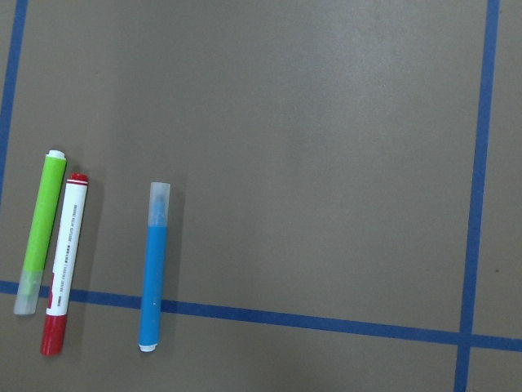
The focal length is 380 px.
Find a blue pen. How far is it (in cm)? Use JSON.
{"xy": [160, 189], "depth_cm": 30.5}
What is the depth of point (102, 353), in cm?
30.7
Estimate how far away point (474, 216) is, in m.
0.31
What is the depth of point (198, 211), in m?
0.31
